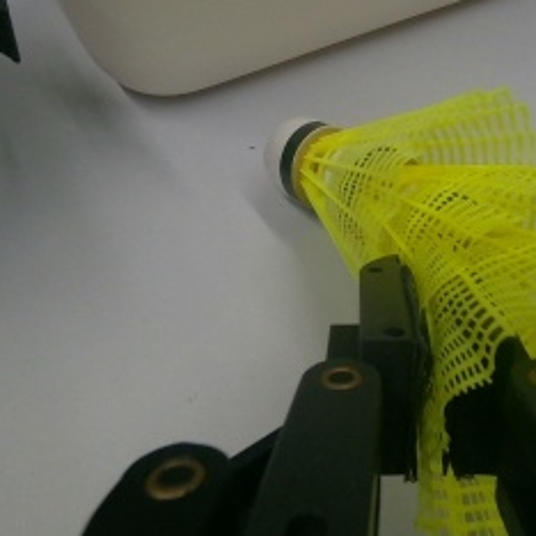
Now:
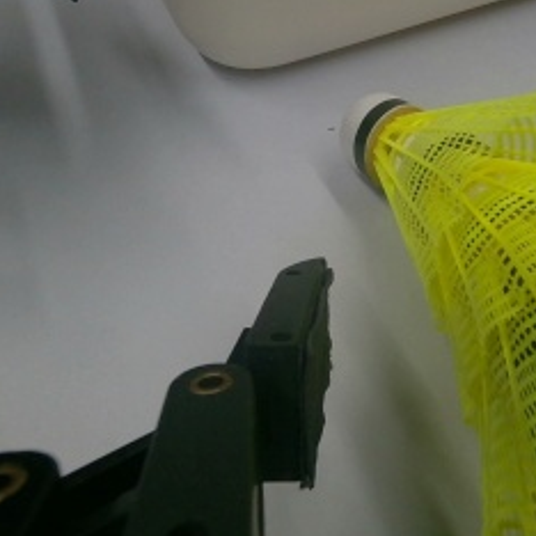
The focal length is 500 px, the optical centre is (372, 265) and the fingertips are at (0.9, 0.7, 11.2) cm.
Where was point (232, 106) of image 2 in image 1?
[154, 133]
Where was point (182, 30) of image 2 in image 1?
[98, 62]
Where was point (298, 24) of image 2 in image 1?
[213, 49]
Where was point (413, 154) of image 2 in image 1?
[343, 164]
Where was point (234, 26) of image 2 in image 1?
[151, 55]
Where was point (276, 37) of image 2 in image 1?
[192, 64]
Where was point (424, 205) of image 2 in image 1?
[360, 207]
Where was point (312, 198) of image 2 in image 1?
[241, 219]
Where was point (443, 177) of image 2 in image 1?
[375, 181]
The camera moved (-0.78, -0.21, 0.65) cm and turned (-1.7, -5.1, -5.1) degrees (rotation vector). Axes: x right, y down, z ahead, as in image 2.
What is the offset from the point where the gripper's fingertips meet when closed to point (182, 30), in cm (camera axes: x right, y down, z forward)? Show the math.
Same point in image 1: (98, 62)
Lens distortion: small
Corrected for the turn = (98, 62) rotated by (1.7, 5.1, 5.1) degrees = (169, 32)
Parallax in x = 169 - 182 = -13 px
Pixels from centre = 169 - 372 = -203 px
Depth = (focal length × move right - pixels from centre × move ahead) / parallax = (500 × (-0.78) - (-203) × 0.65) / (-13) = (-390 - (-131.95)) / (-13) = -258.05 / (-13) = 19.9 cm
Right of the camera = (x - centre x) × depth / focal length = (182 - 372) × 19.9 / 500 = -7.6 cm
Down from the camera = (y - centre y) × depth / focal length = (30 - 265) × 19.9 / 500 = -9.4 cm
Offset = (right, down, depth) - fingertips = (-7.6, -9.4, 19.9) - (0.9, 0.7, 11.2) = (-8.5, -10.1, 8.7) cm
If I closed now, would that point be between the fingertips? no
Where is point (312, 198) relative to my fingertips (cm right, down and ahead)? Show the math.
Same point in image 1: (241, 219)
Lens distortion: small
Corrected for the turn = (241, 219) rotated by (1.7, 5.1, 5.1) degrees = (292, 196)
Parallax in x = 292 - 312 = -20 px
Pixels from centre = 292 - 372 = -80 px
Depth = (focal length × move right - pixels from centre × move ahead) / parallax = (500 × (-0.78) - (-80) × 0.65) / (-20) = (-390 - (-52)) / (-20) = -338 / (-20) = 16.9 cm
Right of the camera = (x - centre x) × depth / focal length = (312 - 372) × 16.9 / 500 = -2.0 cm
Down from the camera = (y - centre y) × depth / focal length = (198 - 265) × 16.9 / 500 = -2.3 cm
Offset = (right, down, depth) - fingertips = (-2.0, -2.3, 16.9) - (0.9, 0.7, 11.2) = (-2.9, -3.0, 5.7) cm
If I closed now, would that point be between the fingertips? no
